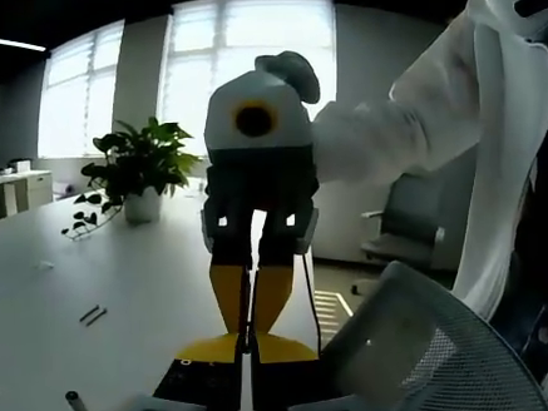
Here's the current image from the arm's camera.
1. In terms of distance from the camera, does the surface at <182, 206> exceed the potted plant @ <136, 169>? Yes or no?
Yes
